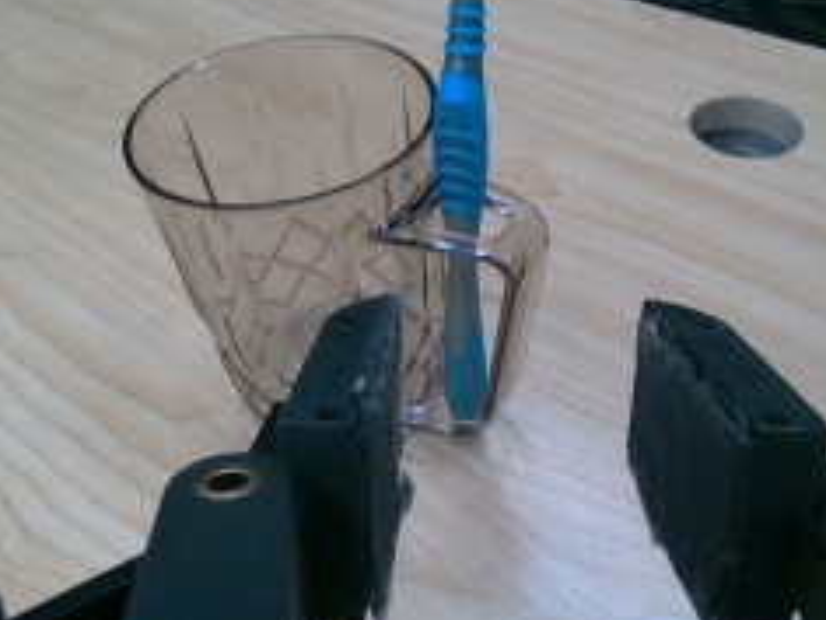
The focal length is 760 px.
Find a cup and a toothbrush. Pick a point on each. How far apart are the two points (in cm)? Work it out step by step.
Cup: at (281, 134), depth ~ 23.1 cm
Toothbrush: at (460, 134), depth ~ 16.5 cm
Difference in the image plane ~ 5.7 cm
Depth difference = 23.1 - 16.5 = 6.6 cm
Distance = sqrt(difference in the image plane**2 + depth difference**2) = sqrt(5.7**2 + 6.6**2) = 8.7 cm
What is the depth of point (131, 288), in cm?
29.5
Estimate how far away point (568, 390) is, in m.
0.250
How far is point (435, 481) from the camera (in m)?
0.230
